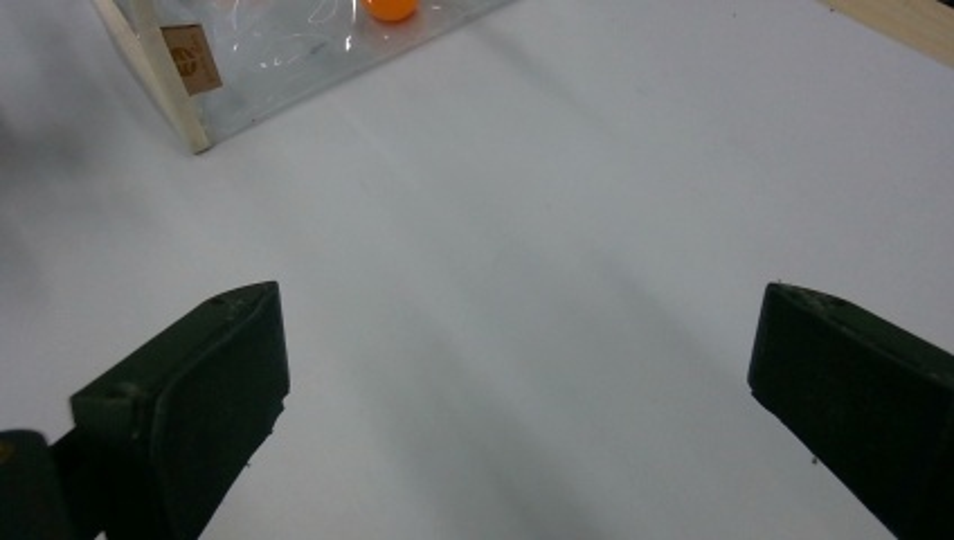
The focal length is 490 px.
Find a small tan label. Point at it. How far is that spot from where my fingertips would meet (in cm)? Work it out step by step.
Where the fingertips would meet: pixel (514, 298), depth: about 11.2 cm
Small tan label: pixel (187, 43), depth: about 22.7 cm
Ahead = object depth - fingertip depth = 22.7 - 11.2 = 11.5 cm
Right of the fingertips: about -14.4 cm
Down from the fingertips: about -11.2 cm
Straight-line distance = sqrt(ahead^2 + right^2 + down^2) = sqrt(11.5^2 + (-14.4)^2 + (-11.2)^2) = 21.6 cm
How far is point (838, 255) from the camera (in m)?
0.216
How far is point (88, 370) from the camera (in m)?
0.198
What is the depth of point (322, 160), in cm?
24.9
